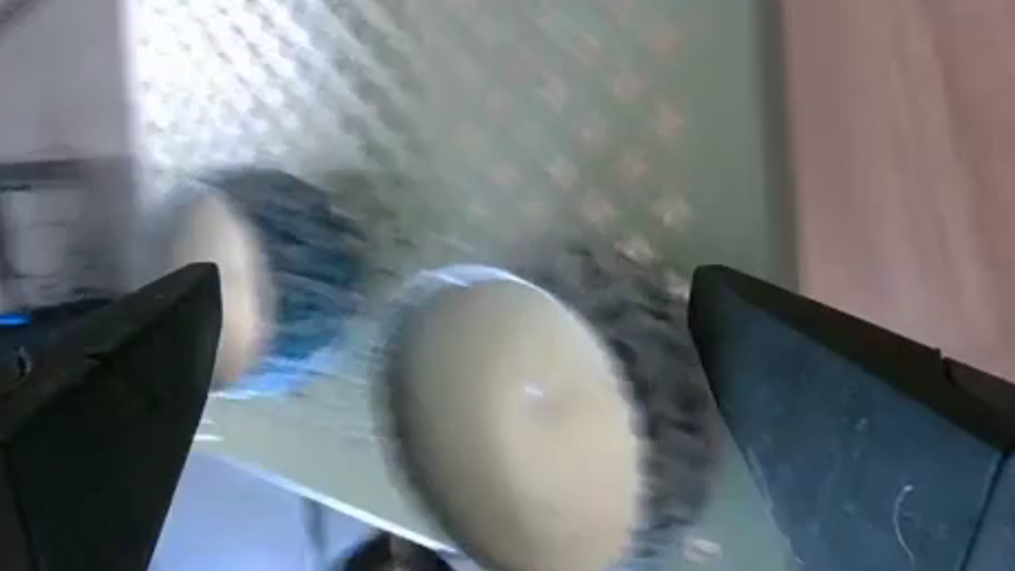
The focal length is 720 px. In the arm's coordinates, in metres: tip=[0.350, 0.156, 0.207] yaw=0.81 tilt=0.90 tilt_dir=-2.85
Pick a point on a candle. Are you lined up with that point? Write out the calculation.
Candle: pixel (513, 424)
Where the gripper would land if lowered straight down: (524, 303)
Offset right in the picture ≈ -0.005 m
Offset up in the picture ≈ -0.021 m
Picture right, in the arm's axes = (cos(yaw), sin(yaw)) = (cos(0.81), sin(0.81)) = (0.689, 0.724)
Picture up, in the arm's axes = (-sin(yaw), cos(yaw)) = (-0.724, 0.689)
Move = offset right * picture right + offset up * picture up = -0.005 * (0.689, 0.724) + (-0.021) * (-0.724, 0.689) = (0.012, -0.018) m
New position = tip + move = (0.350, 0.156) + (0.012, -0.018) = (0.362, 0.138) m
Length of the move = sqrt(0.012^2 + (-0.018)^2) = 0.022 m
Lined up (within 0.02 m)? 0.022 >= 0.02, so no
